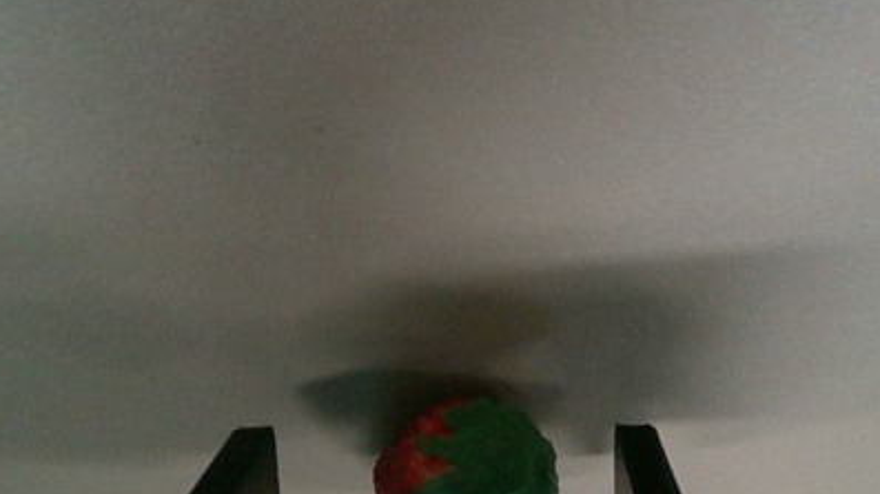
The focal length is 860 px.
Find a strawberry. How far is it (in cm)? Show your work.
Pixel: (464, 488)
Edge pixels: (375, 491), (557, 491)
Size in the image = 557 − 375 = 182 px
True size ≈ 3.2 cm
Distance = focal length × true size ÷ size in the image = 860 × 3.2 ÷ 182 = 15.1 cm
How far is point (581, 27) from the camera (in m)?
0.121
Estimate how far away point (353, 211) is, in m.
0.137
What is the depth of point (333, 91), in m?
0.125
